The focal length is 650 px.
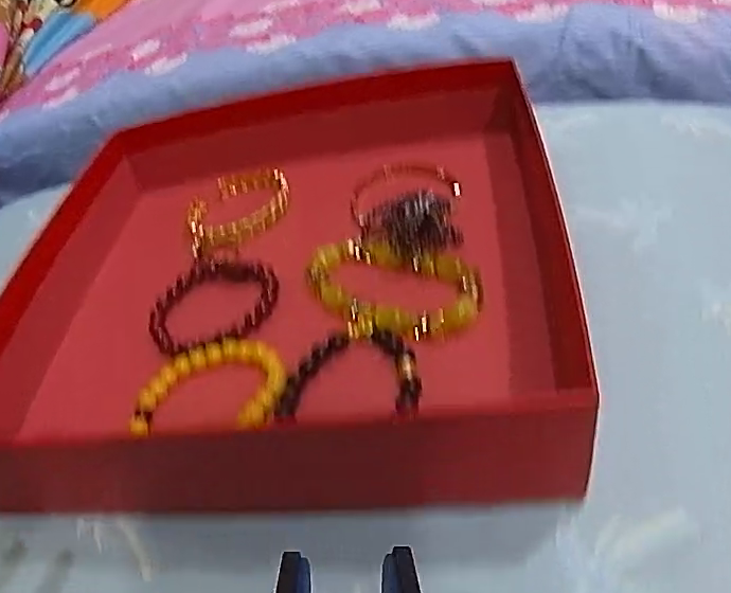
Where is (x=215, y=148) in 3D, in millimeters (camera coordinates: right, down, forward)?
(-88, -91, 383)

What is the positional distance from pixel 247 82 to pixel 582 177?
9.86 inches

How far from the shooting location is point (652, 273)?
25.7cm

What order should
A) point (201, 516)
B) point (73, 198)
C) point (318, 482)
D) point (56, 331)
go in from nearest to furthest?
point (318, 482) < point (201, 516) < point (56, 331) < point (73, 198)

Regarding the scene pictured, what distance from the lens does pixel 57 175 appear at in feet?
1.672

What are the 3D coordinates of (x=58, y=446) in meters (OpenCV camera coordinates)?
(-0.098, 0.045, 0.189)

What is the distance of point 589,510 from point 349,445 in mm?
79

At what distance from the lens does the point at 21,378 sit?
0.274 meters

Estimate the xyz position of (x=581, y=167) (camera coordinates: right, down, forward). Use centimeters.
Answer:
(11.0, -6.9, 32.3)

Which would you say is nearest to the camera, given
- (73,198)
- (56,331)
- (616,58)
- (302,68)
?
(56,331)

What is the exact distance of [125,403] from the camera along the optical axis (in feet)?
0.871

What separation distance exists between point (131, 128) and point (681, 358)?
1.064 feet

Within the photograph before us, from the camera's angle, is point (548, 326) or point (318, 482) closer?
point (318, 482)

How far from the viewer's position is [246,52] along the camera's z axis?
466 millimetres

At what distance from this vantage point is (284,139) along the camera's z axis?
376mm

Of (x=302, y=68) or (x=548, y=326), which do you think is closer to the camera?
(x=548, y=326)

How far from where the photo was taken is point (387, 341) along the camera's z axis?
252 mm

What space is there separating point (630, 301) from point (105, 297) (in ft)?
0.837

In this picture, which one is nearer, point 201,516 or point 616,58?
point 201,516

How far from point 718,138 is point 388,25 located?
9.53 inches

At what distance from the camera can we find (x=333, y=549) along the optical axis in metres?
0.195

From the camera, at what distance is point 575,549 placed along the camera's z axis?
0.178 m

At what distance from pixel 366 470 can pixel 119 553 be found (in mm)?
101
